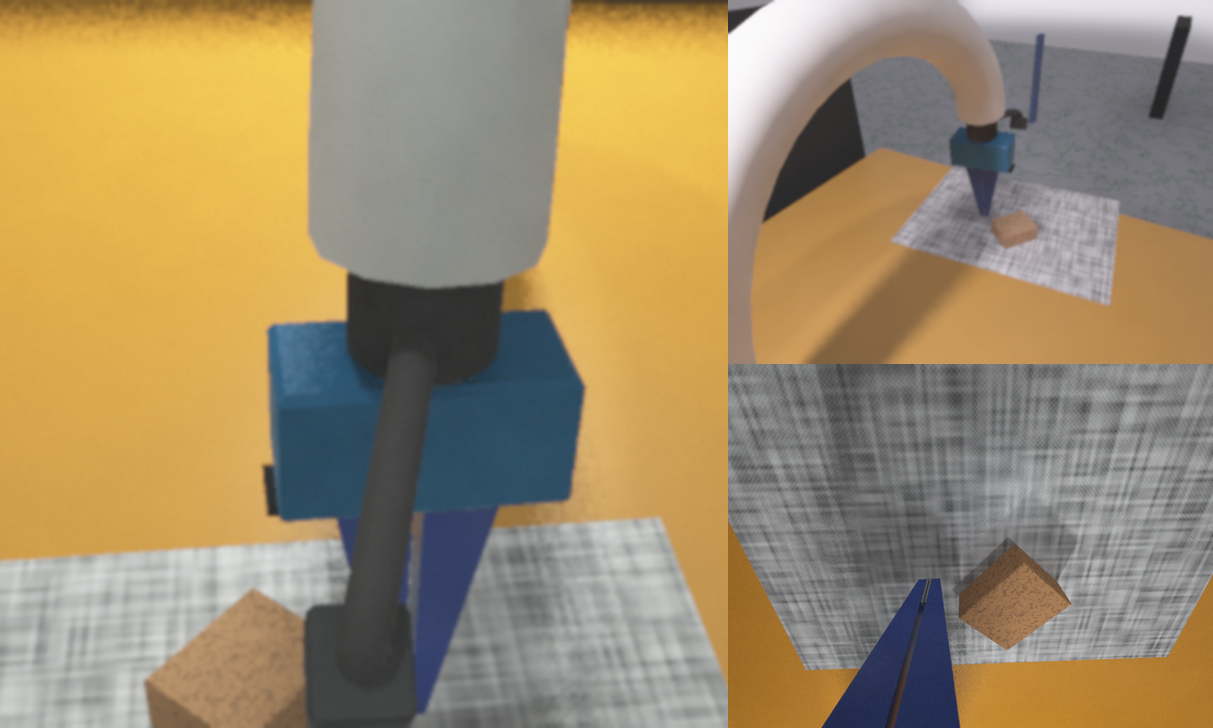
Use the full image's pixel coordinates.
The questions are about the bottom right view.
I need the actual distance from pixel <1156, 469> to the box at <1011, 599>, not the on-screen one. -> ~5.1 inches
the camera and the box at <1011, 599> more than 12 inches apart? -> no
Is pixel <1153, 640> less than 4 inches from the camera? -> no
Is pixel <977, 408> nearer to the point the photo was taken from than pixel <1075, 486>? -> yes
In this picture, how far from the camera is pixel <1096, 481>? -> Roughly 5.9 inches.
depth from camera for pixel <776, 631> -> About 7.9 inches.
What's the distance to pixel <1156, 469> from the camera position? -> About 5.8 inches.
